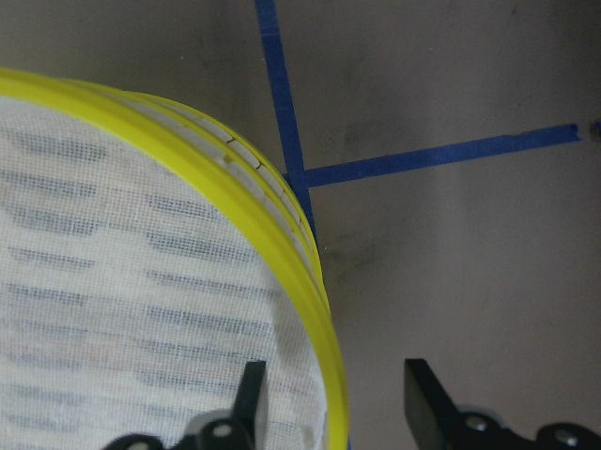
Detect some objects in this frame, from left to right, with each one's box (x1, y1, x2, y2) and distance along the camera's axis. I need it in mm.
- yellow and white basket: [0, 69, 348, 450], 158 mm
- blue tape: [255, 0, 315, 234], 230 mm
- blue tape: [305, 125, 581, 187], 239 mm

